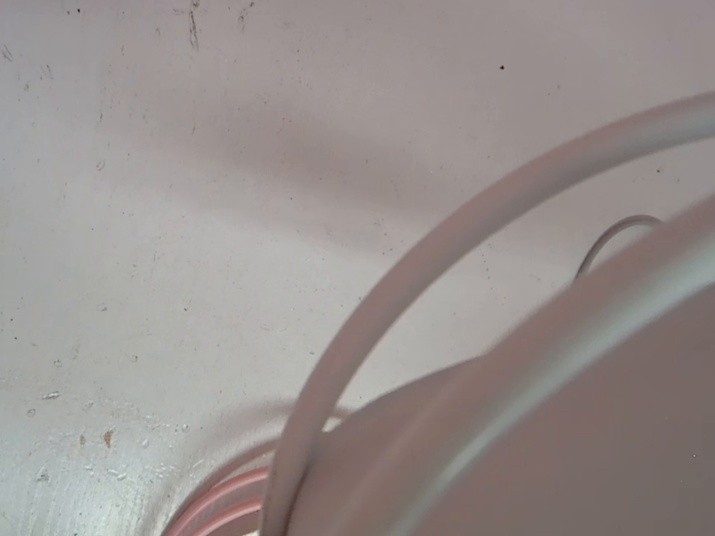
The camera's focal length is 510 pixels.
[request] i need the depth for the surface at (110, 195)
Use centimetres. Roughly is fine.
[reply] 23
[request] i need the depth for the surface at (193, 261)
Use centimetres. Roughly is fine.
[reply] 25
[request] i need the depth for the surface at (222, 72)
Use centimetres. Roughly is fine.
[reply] 25
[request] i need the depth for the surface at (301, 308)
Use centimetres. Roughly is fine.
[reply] 28
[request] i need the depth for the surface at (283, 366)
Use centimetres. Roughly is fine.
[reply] 28
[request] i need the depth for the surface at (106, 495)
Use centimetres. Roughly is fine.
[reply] 24
